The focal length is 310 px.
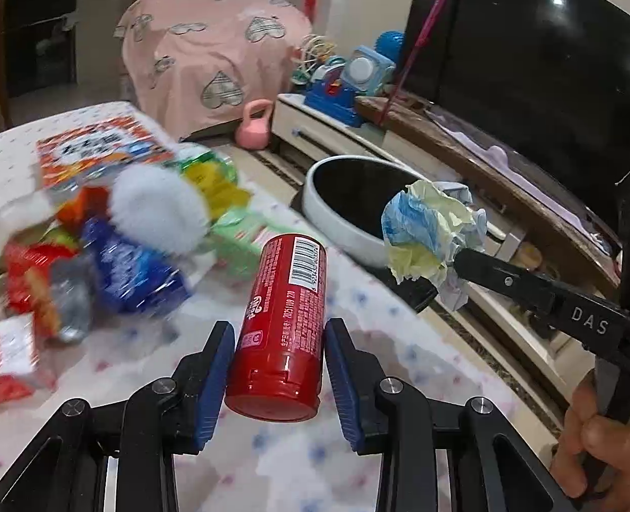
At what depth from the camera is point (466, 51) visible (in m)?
0.842

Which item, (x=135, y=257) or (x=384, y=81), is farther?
(x=384, y=81)

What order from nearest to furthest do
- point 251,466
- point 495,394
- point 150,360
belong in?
point 251,466 < point 150,360 < point 495,394

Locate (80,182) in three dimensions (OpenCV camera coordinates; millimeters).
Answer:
(-238, -76, 246)

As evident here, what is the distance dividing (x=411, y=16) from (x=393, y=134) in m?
0.497

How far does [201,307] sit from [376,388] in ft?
0.565

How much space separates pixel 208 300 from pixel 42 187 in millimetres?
221

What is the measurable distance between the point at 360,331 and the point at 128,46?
78.84 inches

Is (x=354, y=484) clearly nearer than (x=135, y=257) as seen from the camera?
Yes

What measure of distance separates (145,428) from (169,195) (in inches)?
7.11

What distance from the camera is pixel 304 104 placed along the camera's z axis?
1257 millimetres

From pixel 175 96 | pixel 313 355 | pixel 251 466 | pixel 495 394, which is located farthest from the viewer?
pixel 175 96

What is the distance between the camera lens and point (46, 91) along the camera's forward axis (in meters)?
1.880

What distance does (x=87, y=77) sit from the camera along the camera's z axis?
85.10 inches

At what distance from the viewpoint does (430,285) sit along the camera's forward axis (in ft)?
1.012

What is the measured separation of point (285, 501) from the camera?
0.441 ft

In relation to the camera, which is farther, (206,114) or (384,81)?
(206,114)

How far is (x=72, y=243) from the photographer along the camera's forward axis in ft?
0.640

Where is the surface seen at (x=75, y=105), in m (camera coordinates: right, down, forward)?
(-1.839, -1.194, 1.692)

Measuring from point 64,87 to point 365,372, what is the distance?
3.590m

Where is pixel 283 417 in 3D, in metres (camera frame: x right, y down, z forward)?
(-0.010, 0.060, 0.104)

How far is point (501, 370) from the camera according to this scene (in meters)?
0.830

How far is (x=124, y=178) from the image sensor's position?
0.617ft
